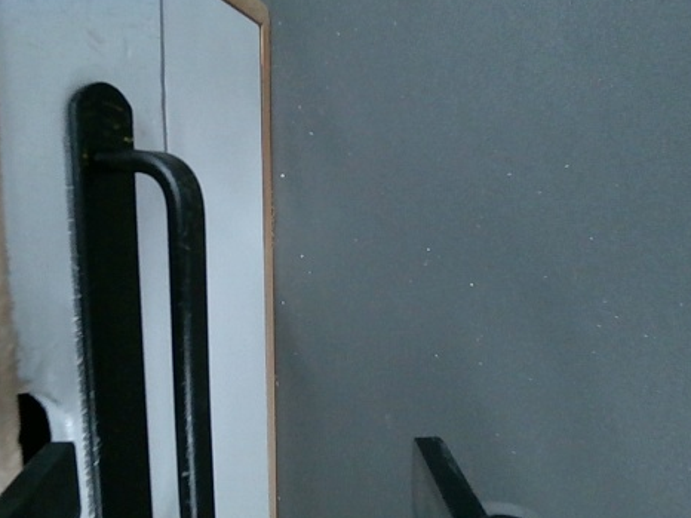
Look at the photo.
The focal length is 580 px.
Operator question: is the black handle at (138, 373) on the right of the gripper? Answer: Nope.
Is the gripper going to be short of the black handle at (138, 373) even after moving 6cm in the direction it points? Answer: Nope.
wrist view, how much up or down to line the jaws with the black handle at (138, 373)? Answer: 2.0cm up.
